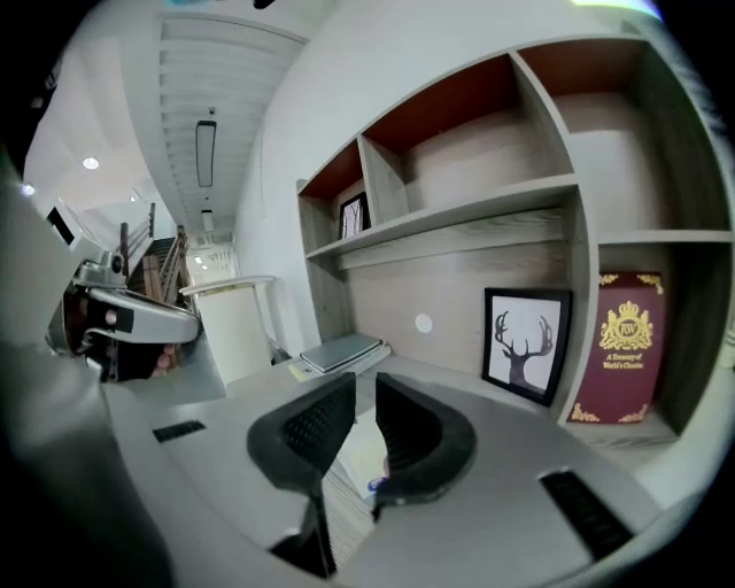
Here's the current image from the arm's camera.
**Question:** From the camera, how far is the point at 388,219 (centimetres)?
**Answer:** about 32.9 centimetres

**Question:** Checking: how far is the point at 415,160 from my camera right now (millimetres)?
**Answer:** about 346 millimetres

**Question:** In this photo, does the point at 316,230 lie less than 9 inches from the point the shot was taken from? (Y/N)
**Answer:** N

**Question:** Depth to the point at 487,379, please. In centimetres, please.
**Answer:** about 30.3 centimetres

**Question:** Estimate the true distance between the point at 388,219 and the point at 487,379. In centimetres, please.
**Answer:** about 39.4 centimetres

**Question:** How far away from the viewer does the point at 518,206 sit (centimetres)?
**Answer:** about 19.4 centimetres

